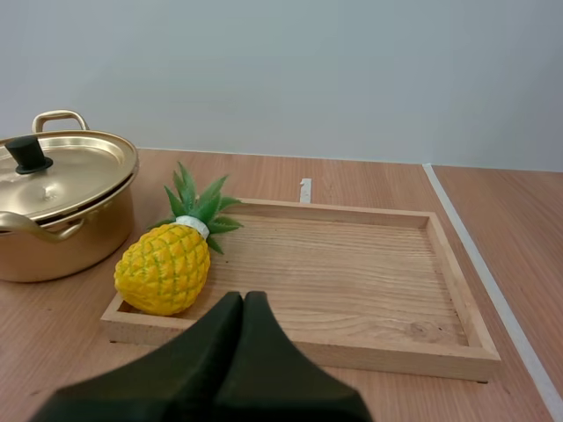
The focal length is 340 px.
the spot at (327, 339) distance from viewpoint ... 22.0 cm
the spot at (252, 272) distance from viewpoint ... 28.8 cm
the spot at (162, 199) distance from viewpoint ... 39.3 cm
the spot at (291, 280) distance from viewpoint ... 28.3 cm
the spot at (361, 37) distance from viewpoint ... 38.5 cm
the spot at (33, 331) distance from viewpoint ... 24.8 cm
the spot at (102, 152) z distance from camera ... 33.7 cm
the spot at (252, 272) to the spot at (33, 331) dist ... 16.6 cm
